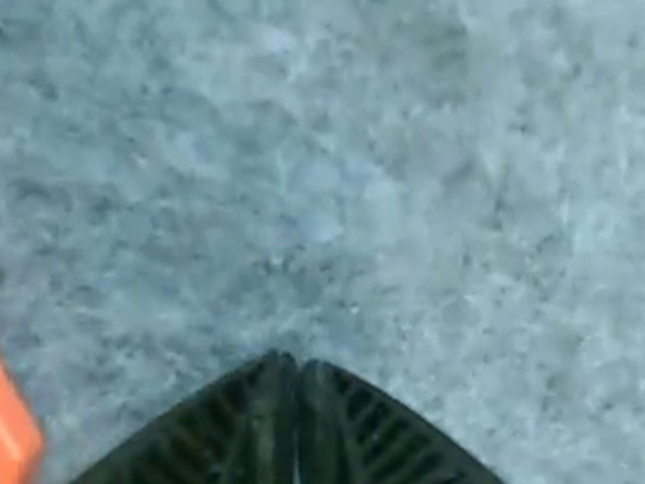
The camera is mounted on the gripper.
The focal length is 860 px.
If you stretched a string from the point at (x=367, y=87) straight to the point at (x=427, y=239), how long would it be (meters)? 0.022
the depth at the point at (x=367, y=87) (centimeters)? 11.4
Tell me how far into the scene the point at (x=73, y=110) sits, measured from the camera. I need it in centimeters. 11.2
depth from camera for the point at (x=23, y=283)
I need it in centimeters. 11.5
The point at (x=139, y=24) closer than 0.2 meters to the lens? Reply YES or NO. YES
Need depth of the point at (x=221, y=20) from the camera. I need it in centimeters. 11.2
